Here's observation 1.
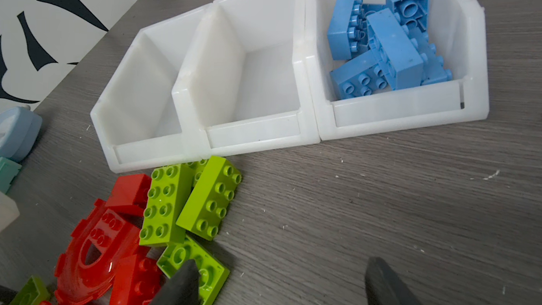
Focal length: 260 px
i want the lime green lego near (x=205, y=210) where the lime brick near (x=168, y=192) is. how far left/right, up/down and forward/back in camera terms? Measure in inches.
left: 1.3 inches; up: 0.5 inches; forward: 0.2 inches
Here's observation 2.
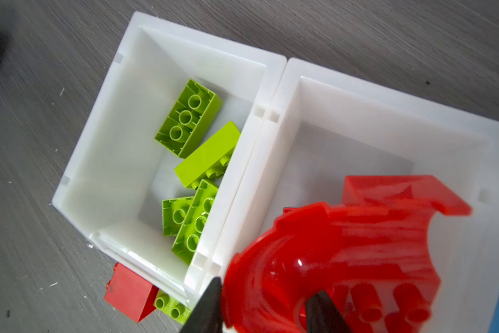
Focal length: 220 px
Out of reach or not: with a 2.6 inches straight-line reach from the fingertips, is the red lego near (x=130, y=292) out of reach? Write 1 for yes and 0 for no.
1
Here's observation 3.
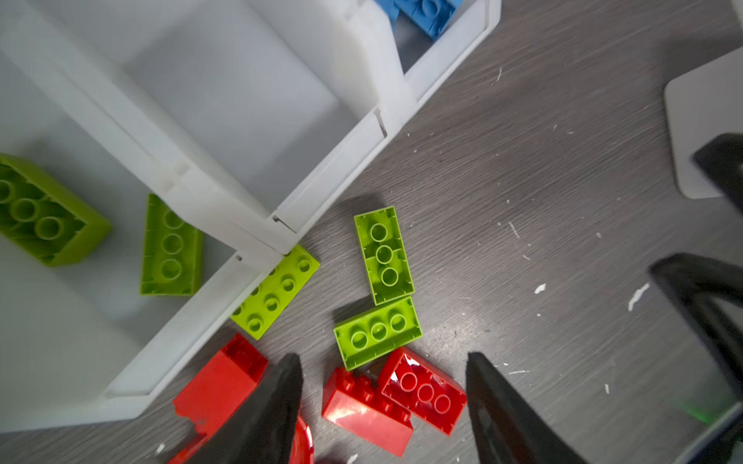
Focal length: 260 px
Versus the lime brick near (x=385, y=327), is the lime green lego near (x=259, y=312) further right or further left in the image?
left
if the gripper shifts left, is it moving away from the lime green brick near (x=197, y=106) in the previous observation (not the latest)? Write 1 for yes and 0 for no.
0
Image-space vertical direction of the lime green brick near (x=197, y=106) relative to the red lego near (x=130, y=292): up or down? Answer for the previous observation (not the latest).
up
